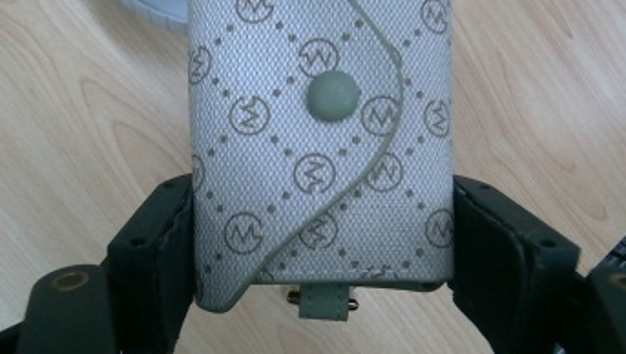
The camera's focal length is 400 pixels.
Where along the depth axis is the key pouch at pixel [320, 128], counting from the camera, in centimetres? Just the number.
7.5
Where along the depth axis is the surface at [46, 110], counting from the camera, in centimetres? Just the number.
20.1
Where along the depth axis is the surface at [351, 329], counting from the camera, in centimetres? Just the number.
23.9
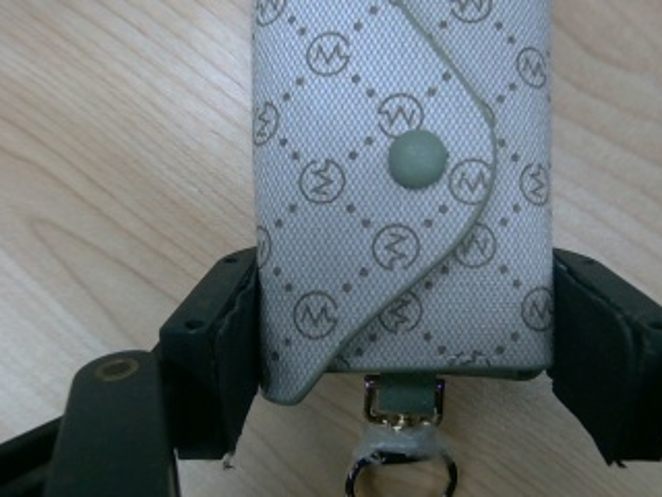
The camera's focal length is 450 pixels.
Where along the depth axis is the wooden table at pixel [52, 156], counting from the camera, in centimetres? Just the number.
12.3
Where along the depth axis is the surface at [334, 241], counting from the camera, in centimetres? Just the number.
7.4
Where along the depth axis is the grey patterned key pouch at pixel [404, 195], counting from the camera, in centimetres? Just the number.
7.2
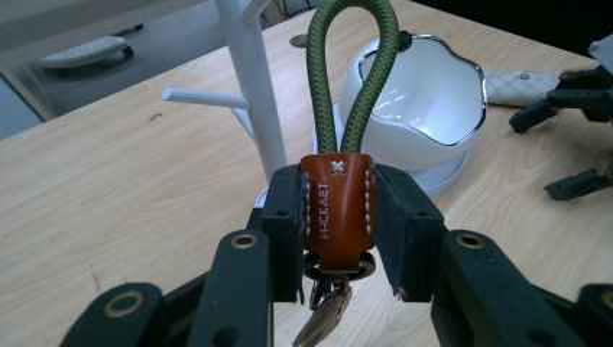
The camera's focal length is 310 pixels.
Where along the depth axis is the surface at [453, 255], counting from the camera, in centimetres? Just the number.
6.6
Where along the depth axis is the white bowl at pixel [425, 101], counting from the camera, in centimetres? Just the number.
31.0
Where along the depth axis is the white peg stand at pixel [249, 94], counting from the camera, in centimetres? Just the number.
19.0
